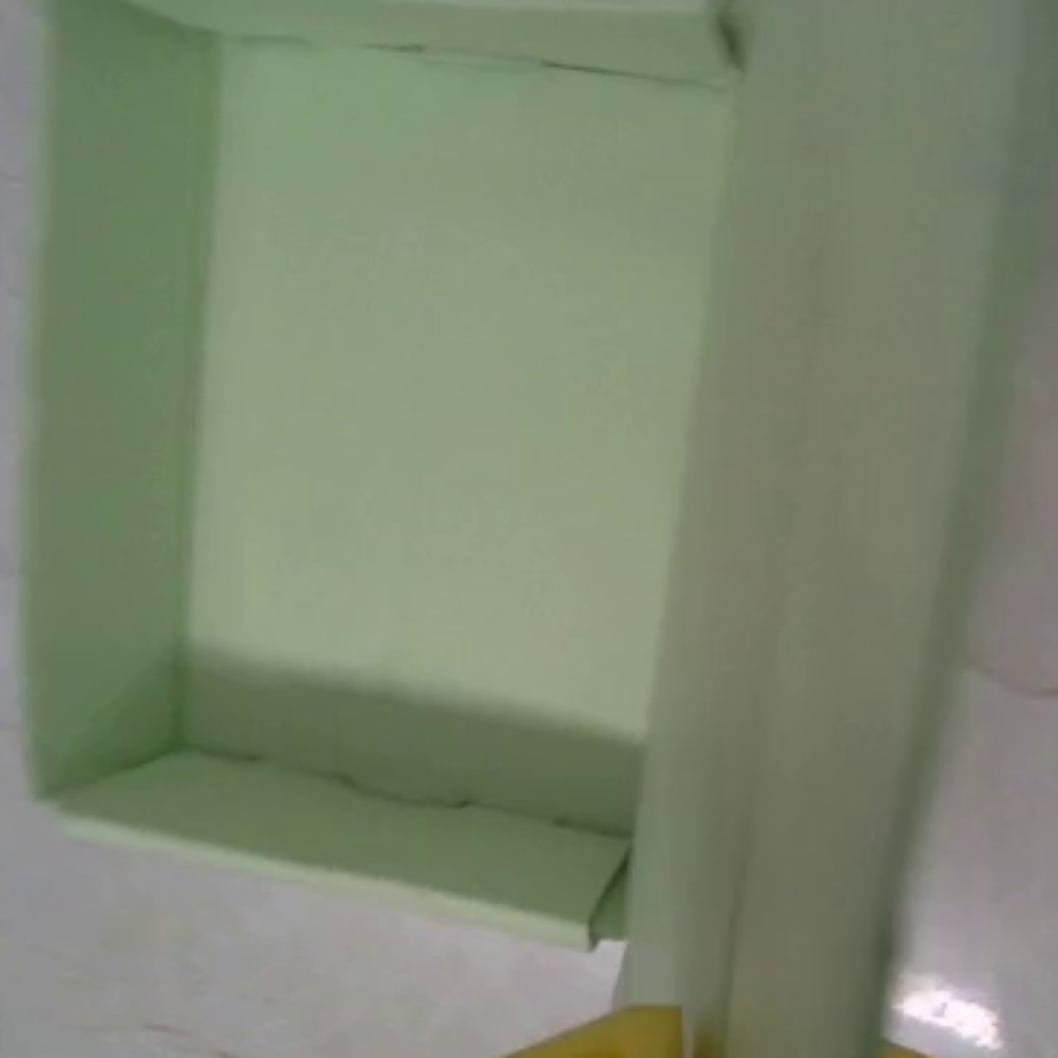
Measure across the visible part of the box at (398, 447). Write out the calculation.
True size ~ 11.0 cm
Edges: (30, 429), (679, 462)
Apparent size = sqrt((679 - 30)**2 + (462 - 429)**2) = 650 px
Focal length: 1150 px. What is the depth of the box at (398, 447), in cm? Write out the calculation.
Distance from the camera = focal length * true size / apparent size = 1150 * 11.0 / 650 = 19.5 cm
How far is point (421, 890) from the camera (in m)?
0.195
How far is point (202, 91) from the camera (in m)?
0.210
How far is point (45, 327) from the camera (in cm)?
18.6
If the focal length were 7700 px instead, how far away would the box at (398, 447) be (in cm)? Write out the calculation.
Distance from the camera = focal length * true size / apparent size = 7700 * 11.0 / 650 = 130.3 cm
